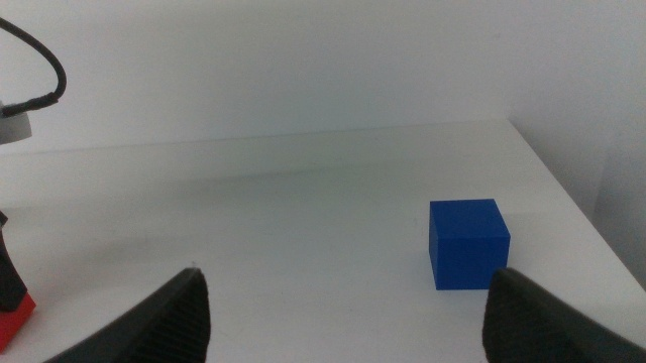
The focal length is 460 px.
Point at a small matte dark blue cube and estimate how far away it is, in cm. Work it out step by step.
Position in the image: (467, 228)
Endpoints: (468, 200), (470, 289)
Apparent size = sqrt((470 - 468)**2 + (289 - 200)**2) = 89 px
Actual size ~ 6.8 cm
Distance = focal length * actual size / apparent size = 460 * 6.8 / 89 = 35.1 cm
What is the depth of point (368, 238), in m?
0.417
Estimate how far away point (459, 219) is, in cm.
34.2
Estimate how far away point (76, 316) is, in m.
0.359
